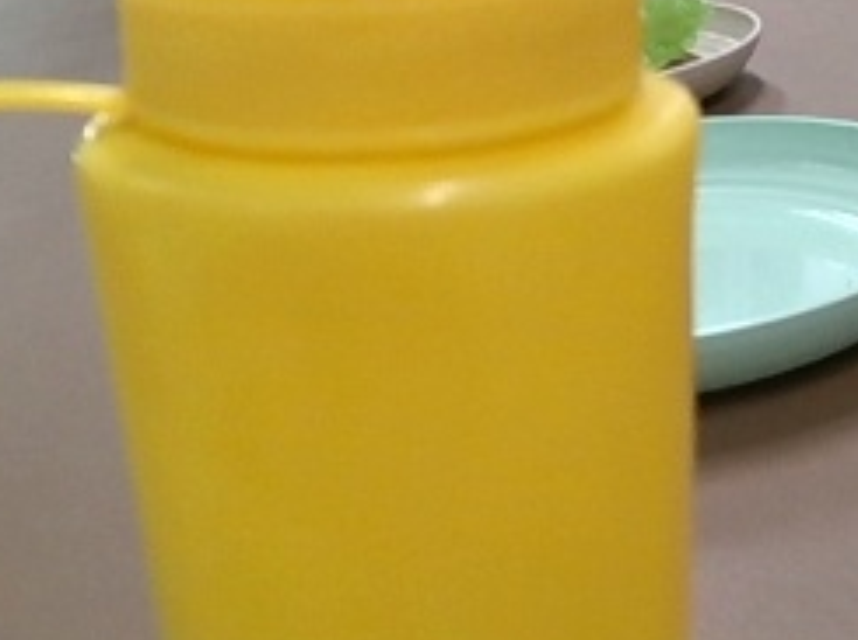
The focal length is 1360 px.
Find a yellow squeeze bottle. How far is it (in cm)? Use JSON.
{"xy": [390, 180], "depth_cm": 8.6}
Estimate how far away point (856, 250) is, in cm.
40.9
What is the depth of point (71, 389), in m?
0.411
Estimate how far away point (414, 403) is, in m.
0.089
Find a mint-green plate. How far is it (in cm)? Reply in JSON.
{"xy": [831, 222], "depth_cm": 43.3}
